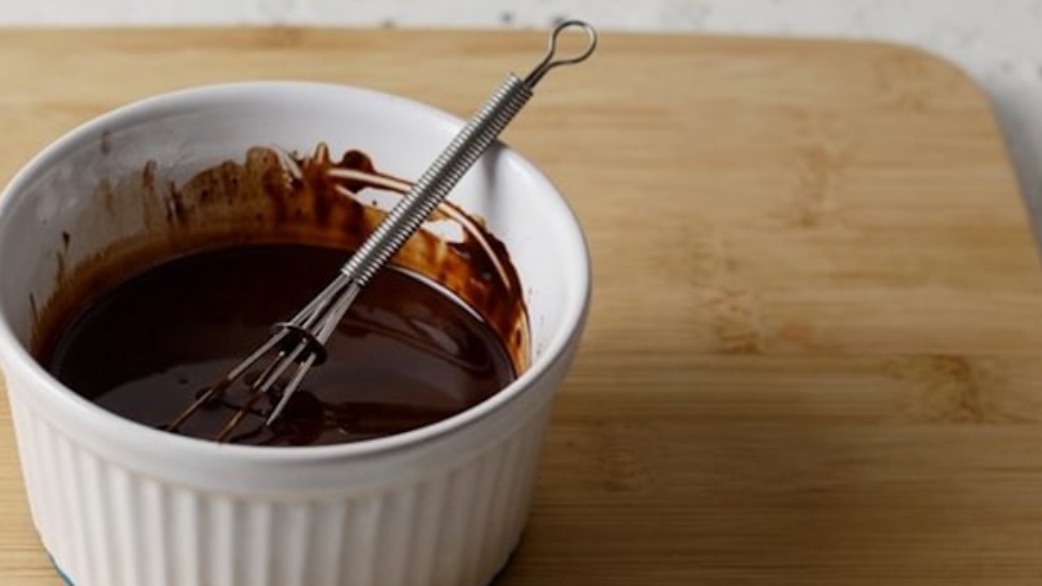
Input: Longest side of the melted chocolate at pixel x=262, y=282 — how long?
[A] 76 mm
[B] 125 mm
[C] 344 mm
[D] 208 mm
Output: A
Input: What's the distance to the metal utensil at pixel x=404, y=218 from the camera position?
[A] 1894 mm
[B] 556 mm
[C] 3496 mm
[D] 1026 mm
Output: B
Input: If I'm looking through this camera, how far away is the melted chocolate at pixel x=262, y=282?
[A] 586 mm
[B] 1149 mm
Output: A
